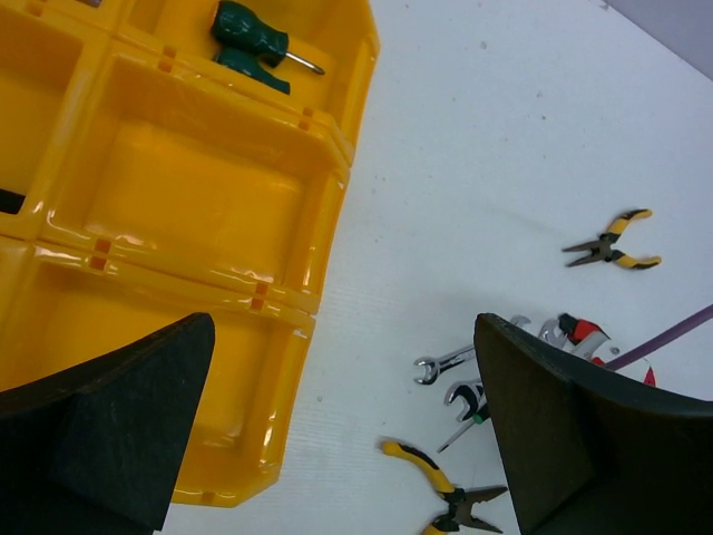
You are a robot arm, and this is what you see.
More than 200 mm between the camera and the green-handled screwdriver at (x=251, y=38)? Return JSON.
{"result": true}

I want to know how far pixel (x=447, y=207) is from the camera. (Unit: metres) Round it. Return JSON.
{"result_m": 0.42}

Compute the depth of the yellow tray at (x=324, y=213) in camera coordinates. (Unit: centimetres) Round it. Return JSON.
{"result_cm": 32}

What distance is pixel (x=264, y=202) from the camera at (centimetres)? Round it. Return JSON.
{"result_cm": 34}

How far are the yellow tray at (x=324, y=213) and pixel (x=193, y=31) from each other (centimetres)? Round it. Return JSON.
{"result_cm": 17}

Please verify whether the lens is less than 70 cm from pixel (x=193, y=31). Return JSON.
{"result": true}

